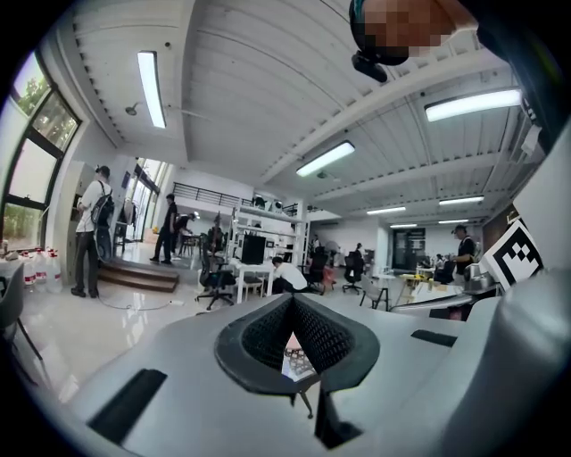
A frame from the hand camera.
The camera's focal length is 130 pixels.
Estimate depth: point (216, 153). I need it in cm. 248 cm
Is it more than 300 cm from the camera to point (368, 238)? yes
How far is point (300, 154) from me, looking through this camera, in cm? 214 cm
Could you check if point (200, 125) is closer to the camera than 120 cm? no
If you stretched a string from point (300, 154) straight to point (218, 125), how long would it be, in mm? 1449 mm
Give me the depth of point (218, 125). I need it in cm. 171 cm
